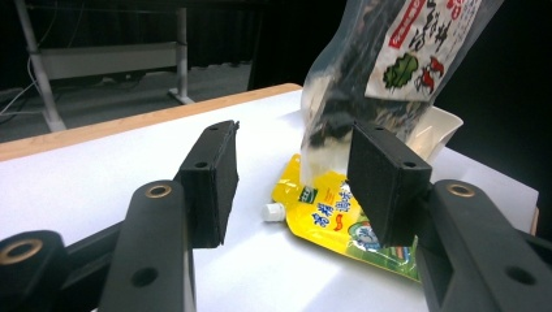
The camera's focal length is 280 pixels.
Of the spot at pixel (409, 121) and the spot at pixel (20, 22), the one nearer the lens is the spot at pixel (409, 121).
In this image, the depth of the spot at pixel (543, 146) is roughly 57.1 centimetres.
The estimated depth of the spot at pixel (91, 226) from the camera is 28.3 centimetres.
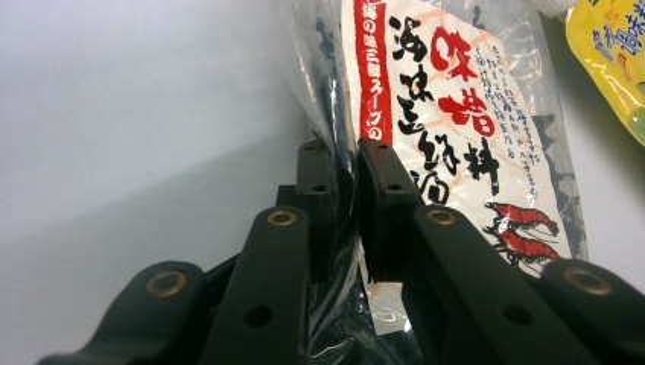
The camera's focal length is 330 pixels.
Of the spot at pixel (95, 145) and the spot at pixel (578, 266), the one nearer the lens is the spot at pixel (578, 266).
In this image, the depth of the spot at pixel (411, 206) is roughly 7.7 centimetres.
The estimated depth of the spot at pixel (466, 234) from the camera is 6.9 centimetres.
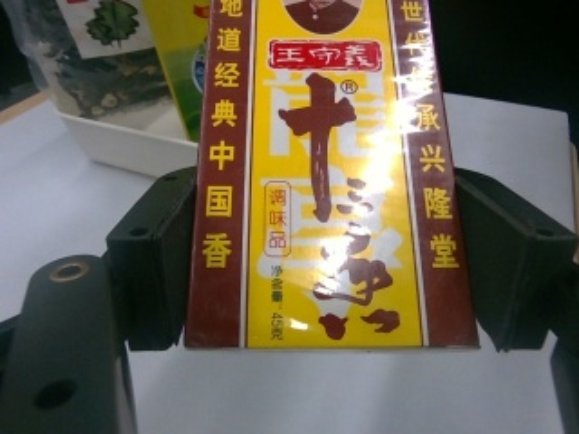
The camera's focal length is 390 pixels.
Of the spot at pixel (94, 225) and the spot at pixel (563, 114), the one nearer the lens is the spot at pixel (94, 225).
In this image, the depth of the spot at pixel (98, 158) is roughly 31.9 centimetres.
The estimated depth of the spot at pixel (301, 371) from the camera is 19.0 centimetres.
